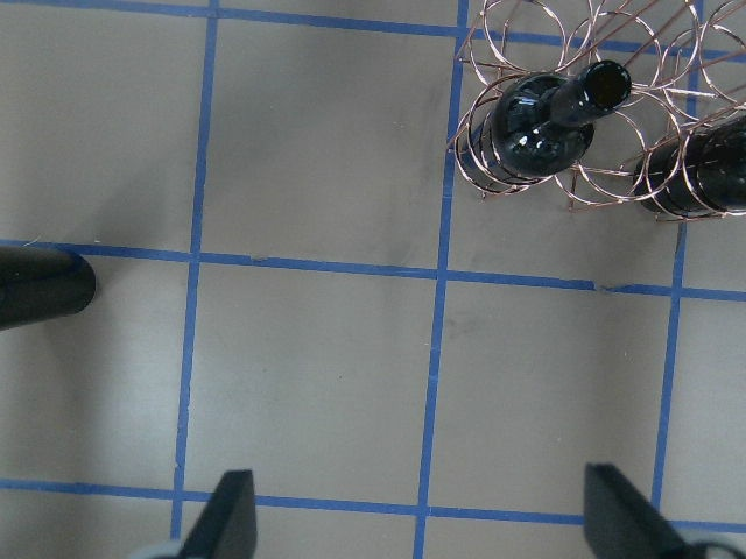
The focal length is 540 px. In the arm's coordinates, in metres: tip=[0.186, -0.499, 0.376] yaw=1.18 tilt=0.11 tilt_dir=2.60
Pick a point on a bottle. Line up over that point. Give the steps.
Bottle: pixel (534, 133)
Going straight down, the gripper lands at: (383, 344)
Offset right in the picture ≈ 0.098 m
Offset up in the picture ≈ 0.157 m
Picture right, in the arm's axes = (cos(yaw), sin(yaw)) = (cos(1.18), sin(1.18)) = (0.381, 0.925)
Picture up, in the arm's axes = (-sin(yaw), cos(yaw)) = (-0.925, 0.381)
Move = offset right · picture right + offset up · picture up = 0.098 · (0.381, 0.925) + 0.157 · (-0.925, 0.381) = (-0.108, 0.150) m
New position = tip + move = (0.186, -0.499) + (-0.108, 0.150) = (0.078, -0.349) m
Length of the move = √((-0.108)² + 0.150²) = 0.185 m
Lined up before moving (within 0.02 m)? 0.185 ≥ 0.02, so no
